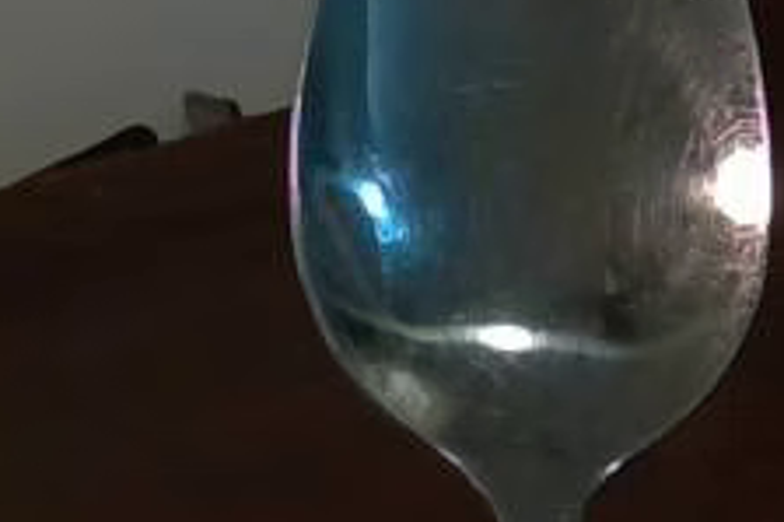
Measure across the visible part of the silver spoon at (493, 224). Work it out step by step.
Actual size ≈ 4.2 cm
Edges: (292, 224), (768, 224)
Size in the image = 768 − 292 = 476 px
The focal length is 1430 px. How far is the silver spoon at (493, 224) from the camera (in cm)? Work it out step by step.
Distance = focal length × actual size / size in the image = 1430 × 4.2 / 476 = 12.6 cm
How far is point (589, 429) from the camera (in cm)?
11.9
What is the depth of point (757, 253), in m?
0.12
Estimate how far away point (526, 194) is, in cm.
12.2
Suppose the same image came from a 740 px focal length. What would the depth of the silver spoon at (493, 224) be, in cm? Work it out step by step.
Distance = focal length × actual size / size in the image = 740 × 4.2 / 476 = 6.5 cm
